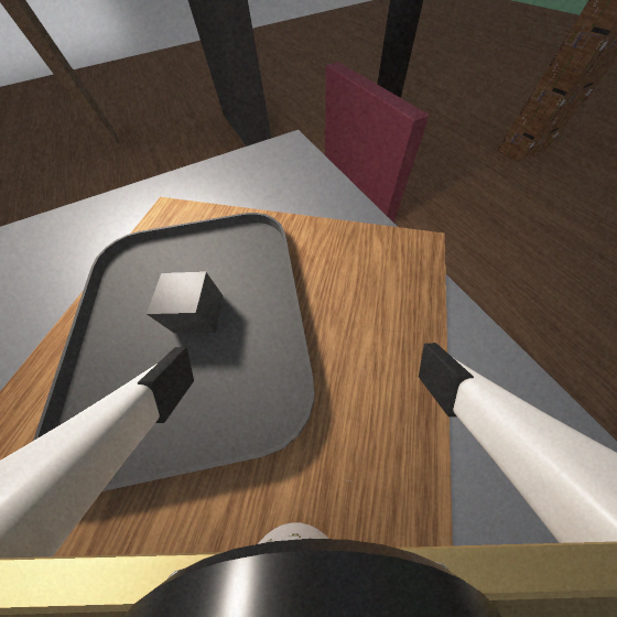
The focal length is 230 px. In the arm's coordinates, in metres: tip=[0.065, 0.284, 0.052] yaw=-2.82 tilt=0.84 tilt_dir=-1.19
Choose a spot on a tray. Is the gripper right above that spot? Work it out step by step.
Tray: at (227, 363)
Going straight down, the gripper lands at: (314, 398)
Gap right in the image ≈ -0.085 m
Gap up in the image ≈ 0.035 m
Image right, in the arm's axes = (cos(yaw), sin(yaw)) = (cos(-2.82), sin(-2.82)) = (-0.949, -0.316)
Image up, in the arm's axes = (-sin(yaw), cos(yaw)) = (0.316, -0.949)
Move = gap right × image right + gap up × image up = -0.085 × (-0.949, -0.316) + 0.035 × (0.316, -0.949) = (0.092, -0.006) m
New position = tip + move = (0.065, 0.284) + (0.092, -0.006) = (0.157, 0.278) m
Distance to move = √(0.092² + (-0.006)²) = 0.092 m
Lined up (within 0.02 m)? 0.092 ≥ 0.02, so no
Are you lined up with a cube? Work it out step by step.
Cube: at (186, 303)
Going straight down, the gripper lands at: (314, 398)
Gap right in the image ≈ -0.113 m
Gap up in the image ≈ 0.078 m
Image right, in the arm's axes = (cos(yaw), sin(yaw)) = (cos(-2.82), sin(-2.82)) = (-0.949, -0.316)
Image up, in the arm's axes = (-sin(yaw), cos(yaw)) = (0.316, -0.949)
Move = gap right × image right + gap up × image up = -0.113 × (-0.949, -0.316) + 0.078 × (0.316, -0.949) = (0.132, -0.038) m
New position = tip + move = (0.065, 0.284) + (0.132, -0.038) = (0.197, 0.246) m
Distance to move = √(0.132² + (-0.038)²) = 0.137 m
Lined up (within 0.02 m)? 0.137 ≥ 0.02, so no
